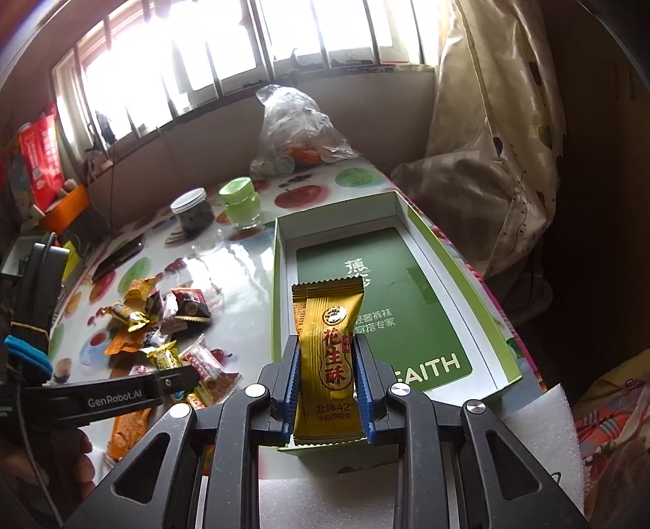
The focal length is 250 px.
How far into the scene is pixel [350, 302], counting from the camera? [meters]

Somewhere near 0.12 m.

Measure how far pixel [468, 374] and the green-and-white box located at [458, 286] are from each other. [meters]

Best guess: 0.07 m.

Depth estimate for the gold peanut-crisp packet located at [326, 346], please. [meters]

Depth: 0.10 m.

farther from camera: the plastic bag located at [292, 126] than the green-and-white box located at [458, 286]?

yes

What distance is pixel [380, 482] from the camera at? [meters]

Its depth is about 0.11 m.

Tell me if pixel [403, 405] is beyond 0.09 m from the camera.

no

